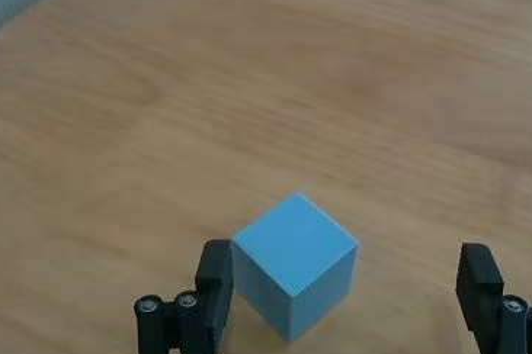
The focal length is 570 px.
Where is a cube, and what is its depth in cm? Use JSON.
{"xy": [292, 263], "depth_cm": 17.9}
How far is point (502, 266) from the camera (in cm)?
22.0
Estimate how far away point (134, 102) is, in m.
0.276
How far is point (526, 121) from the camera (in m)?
0.285
